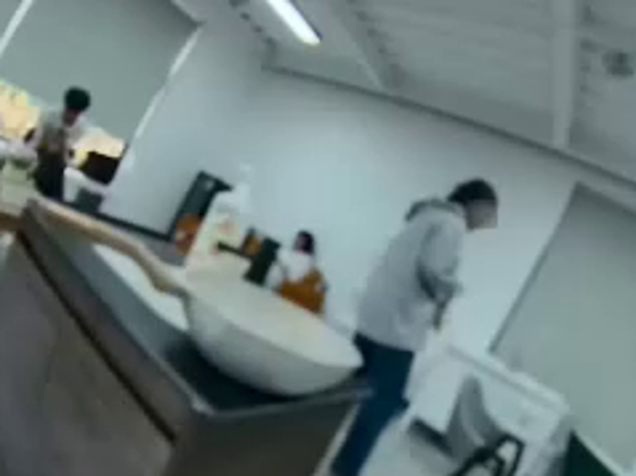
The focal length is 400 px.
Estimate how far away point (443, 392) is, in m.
2.87
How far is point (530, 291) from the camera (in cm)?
323.1
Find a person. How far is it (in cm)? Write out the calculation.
Position in the image: (405, 309)
Edge pixels: (358, 313), (423, 344)
Span in the image = sqrt((423 - 358)^2 + (344 - 313)^2) = 72 px
Physical span: about 31.6 cm
Depth = focal length * physical span / span in the image = 400 * 31.6 / 72 = 175.6 cm
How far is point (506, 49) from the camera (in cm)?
254.2
